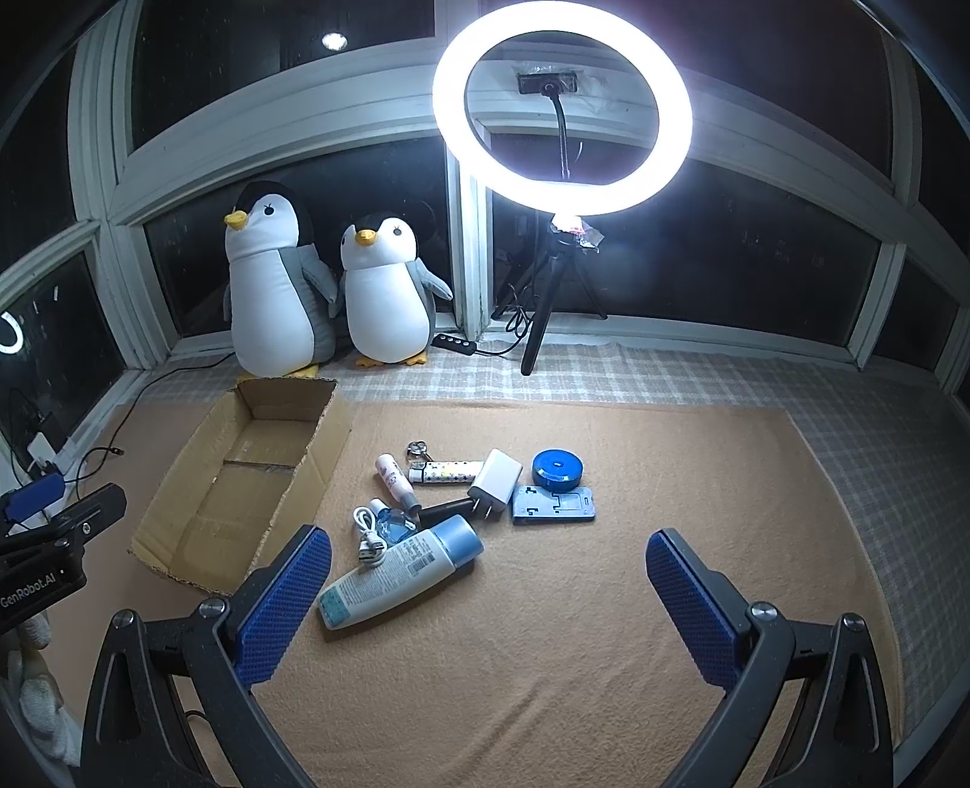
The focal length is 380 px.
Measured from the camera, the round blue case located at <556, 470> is 35.6cm away.
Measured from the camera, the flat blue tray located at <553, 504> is 33.8cm away.
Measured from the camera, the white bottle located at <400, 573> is 26.7cm away.
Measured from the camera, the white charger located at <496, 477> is 33.7cm away.
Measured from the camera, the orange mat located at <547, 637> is 25.1cm away.
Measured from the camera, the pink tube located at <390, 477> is 34.9cm away.
